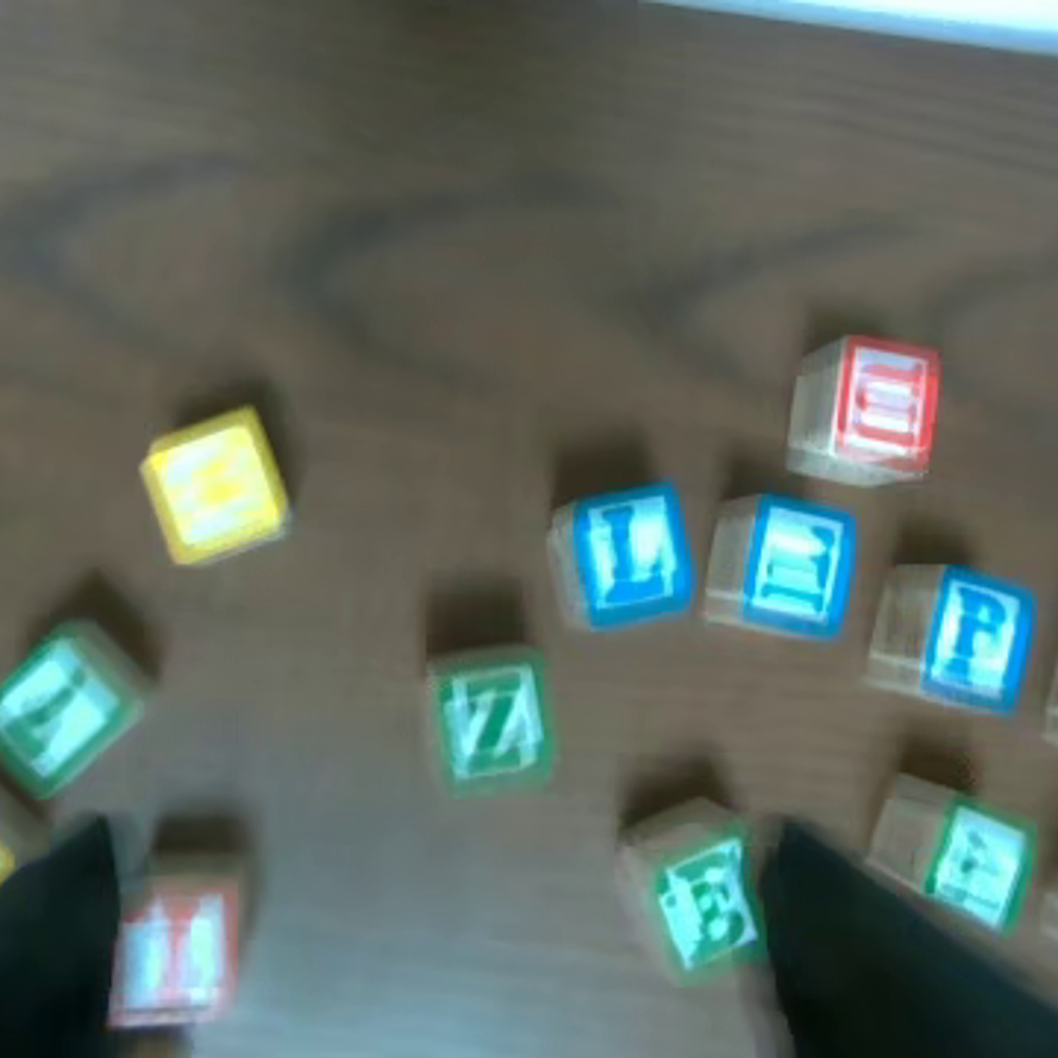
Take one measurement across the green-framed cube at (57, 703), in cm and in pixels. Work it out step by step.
True span ~ 3.0 cm
Endpoints: (21, 667), (102, 748)
Apparent span = sqrt((102 - 21)**2 + (748 - 667)**2) = 115 px
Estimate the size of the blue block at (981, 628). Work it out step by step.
True span ~ 3.8 cm
Endpoints: (962, 704), (994, 579)
Apparent span = sqrt((994 - 962)**2 + (704 - 579)**2) = 129 px
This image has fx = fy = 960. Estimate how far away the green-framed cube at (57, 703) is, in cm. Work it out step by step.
Depth = focal length * true span / apparent span = 960 * 3.0 / 115 = 25.0 cm
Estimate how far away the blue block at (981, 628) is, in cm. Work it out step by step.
Depth = focal length * true span / apparent span = 960 * 3.8 / 129 = 28.3 cm
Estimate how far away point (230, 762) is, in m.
0.281
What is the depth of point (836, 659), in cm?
30.1
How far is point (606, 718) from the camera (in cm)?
29.3
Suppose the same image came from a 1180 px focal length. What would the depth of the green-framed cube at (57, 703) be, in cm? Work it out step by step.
Depth = focal length * true span / apparent span = 1180 * 3.0 / 115 = 30.8 cm
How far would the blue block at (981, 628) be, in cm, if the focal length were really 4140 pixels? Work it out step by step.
Depth = focal length * true span / apparent span = 4140 * 3.8 / 129 = 122.0 cm
